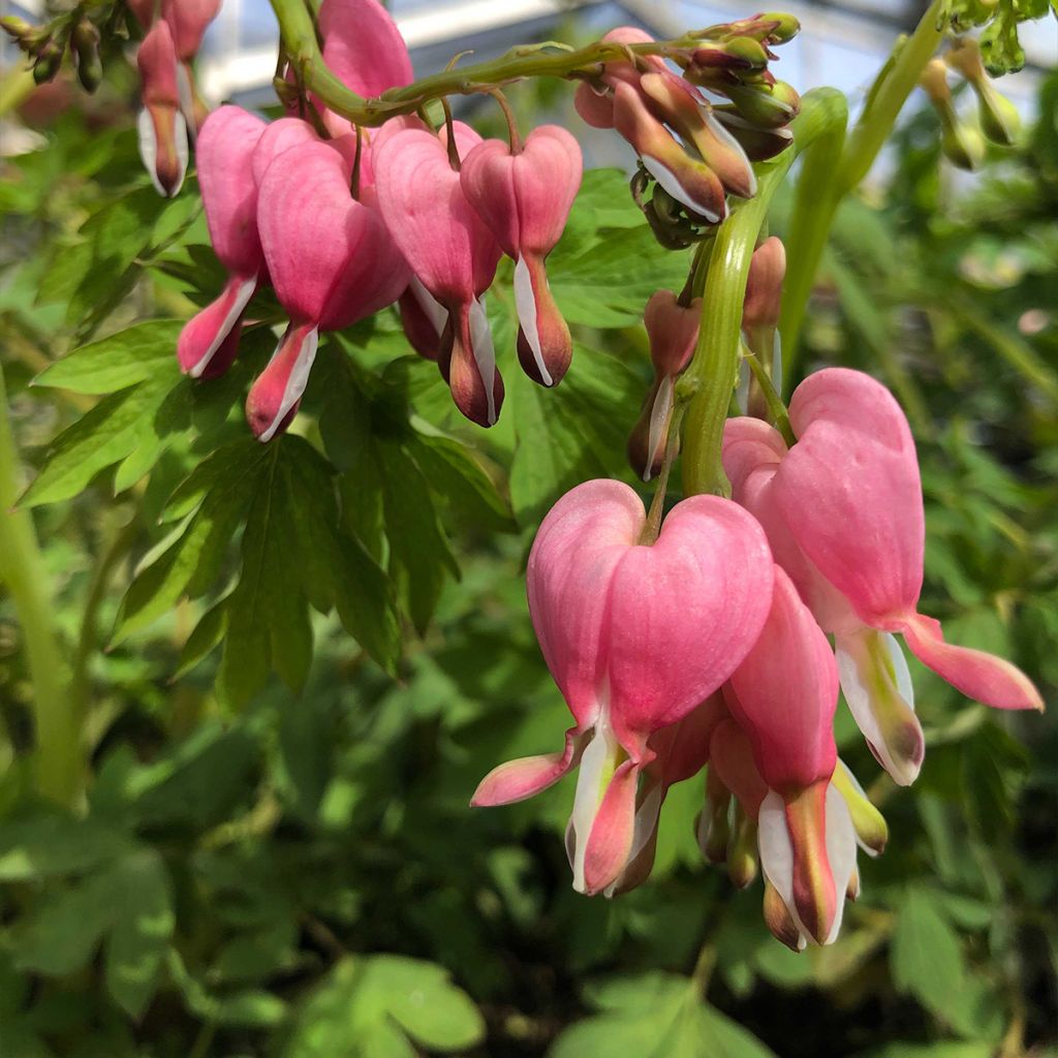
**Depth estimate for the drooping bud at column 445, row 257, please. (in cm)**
about 12.3 cm

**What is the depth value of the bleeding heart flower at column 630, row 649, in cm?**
about 10.7 cm

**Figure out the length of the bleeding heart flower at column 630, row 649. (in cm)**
about 2.8 cm

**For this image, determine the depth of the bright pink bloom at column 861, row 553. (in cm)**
about 11.2 cm

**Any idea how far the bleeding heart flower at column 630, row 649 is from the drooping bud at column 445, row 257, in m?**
about 0.037 m

